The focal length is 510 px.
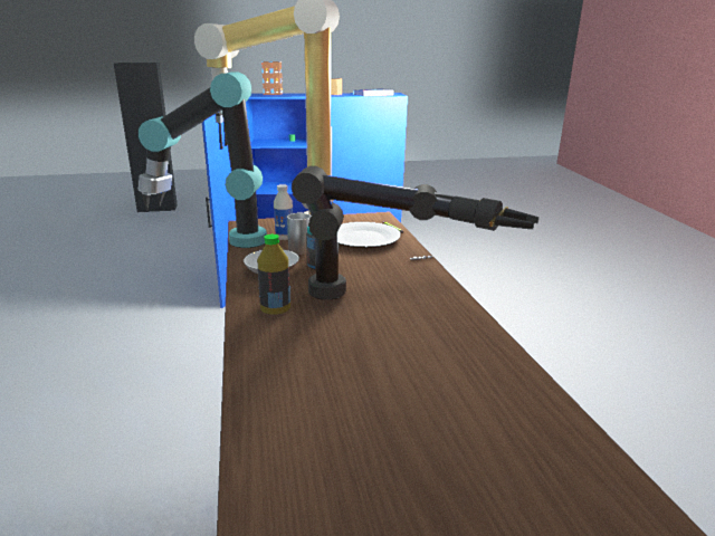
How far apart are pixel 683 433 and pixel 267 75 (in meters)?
2.369

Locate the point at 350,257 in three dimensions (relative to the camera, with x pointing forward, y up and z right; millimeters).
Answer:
(1401, 29, -22)

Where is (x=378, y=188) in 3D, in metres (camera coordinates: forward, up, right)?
(1.126, 0.176, 0.044)

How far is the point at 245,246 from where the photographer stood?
4.756 feet

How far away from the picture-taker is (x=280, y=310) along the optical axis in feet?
3.579

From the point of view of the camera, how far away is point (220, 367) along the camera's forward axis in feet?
6.773

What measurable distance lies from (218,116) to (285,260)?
0.730 metres

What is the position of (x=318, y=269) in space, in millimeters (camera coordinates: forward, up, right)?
(1150, -4, -88)

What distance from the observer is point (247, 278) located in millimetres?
1259

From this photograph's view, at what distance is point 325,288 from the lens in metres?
1.141

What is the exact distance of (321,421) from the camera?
30.52 inches

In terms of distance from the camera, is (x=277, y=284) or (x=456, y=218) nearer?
(x=277, y=284)

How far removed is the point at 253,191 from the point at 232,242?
0.169m

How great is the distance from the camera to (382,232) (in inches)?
62.00

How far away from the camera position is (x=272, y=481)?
66.4cm

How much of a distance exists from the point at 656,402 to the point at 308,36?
5.741ft

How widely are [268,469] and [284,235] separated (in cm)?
92.0

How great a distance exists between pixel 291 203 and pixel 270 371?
71.1 centimetres

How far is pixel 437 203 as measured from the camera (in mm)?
1147
